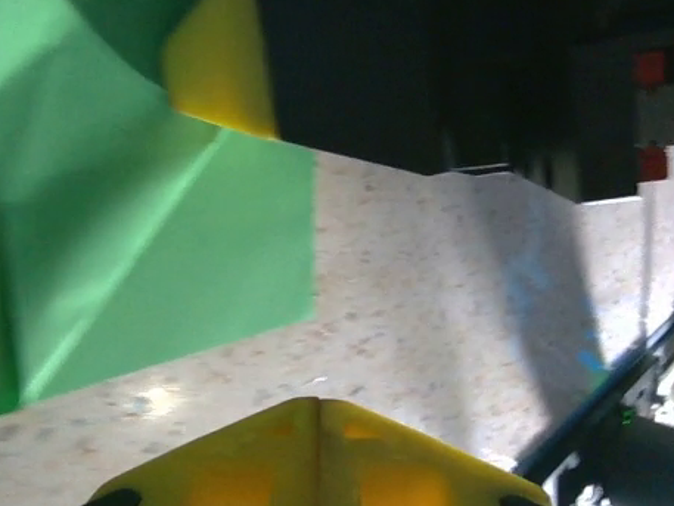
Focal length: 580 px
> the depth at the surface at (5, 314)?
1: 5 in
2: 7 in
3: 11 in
1
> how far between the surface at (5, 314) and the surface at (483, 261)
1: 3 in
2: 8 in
2
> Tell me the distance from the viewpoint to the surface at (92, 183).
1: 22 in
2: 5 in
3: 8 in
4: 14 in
2
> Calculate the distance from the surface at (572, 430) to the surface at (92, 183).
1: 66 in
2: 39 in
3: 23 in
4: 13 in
4
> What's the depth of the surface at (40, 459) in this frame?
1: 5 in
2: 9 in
1
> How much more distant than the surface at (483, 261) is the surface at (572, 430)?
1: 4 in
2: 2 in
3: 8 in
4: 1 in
1
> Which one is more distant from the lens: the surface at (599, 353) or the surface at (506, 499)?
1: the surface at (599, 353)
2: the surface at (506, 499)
1
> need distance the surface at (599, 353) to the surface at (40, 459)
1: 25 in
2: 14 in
2
